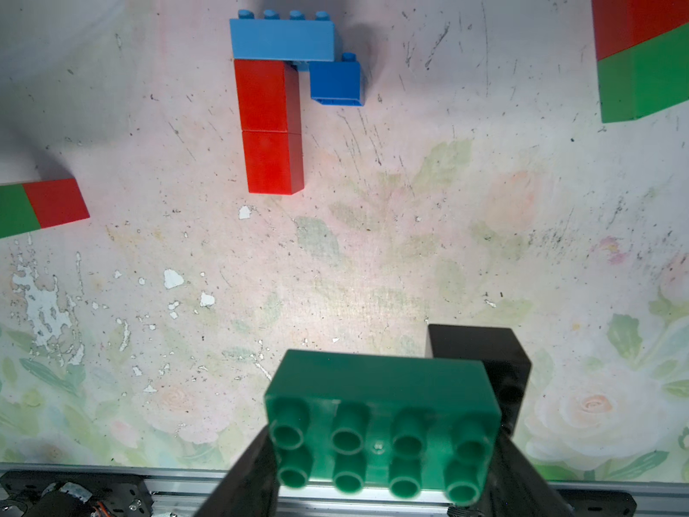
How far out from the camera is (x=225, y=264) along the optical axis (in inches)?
11.16

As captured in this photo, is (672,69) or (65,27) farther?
(65,27)

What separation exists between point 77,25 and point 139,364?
0.287 metres

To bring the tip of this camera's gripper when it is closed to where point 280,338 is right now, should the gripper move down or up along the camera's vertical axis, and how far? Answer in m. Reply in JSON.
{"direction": "down", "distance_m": 0.022}

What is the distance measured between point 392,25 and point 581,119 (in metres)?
0.149

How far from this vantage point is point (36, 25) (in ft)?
0.806

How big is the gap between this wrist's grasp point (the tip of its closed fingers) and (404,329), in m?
0.188

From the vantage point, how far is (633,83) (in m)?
0.162

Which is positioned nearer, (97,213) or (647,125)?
(647,125)

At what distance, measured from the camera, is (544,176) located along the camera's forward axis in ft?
0.699

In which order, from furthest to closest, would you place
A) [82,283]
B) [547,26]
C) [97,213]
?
1. [82,283]
2. [97,213]
3. [547,26]

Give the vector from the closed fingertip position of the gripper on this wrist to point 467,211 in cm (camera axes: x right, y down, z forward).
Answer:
(9.1, -8.9, 13.8)

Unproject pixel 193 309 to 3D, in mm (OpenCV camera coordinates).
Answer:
(-148, 49, 305)

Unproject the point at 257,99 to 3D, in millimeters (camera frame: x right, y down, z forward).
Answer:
(-56, -97, 201)

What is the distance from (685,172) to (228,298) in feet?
1.286

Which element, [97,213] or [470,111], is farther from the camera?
[97,213]

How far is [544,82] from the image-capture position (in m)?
0.195

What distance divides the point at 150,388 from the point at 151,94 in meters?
0.285

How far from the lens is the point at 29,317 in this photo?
1.121 feet

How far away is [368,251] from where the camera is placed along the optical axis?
0.256m

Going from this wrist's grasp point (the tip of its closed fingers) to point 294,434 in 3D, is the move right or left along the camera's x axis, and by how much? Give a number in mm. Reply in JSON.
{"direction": "left", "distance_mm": 24}

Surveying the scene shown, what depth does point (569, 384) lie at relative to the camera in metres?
0.266

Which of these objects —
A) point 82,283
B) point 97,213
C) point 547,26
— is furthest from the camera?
point 82,283

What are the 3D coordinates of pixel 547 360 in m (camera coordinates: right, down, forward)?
(0.197, 0.092, 0.261)

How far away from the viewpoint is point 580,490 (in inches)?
11.99

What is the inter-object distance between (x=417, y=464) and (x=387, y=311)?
194 millimetres

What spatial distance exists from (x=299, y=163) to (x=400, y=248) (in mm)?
105
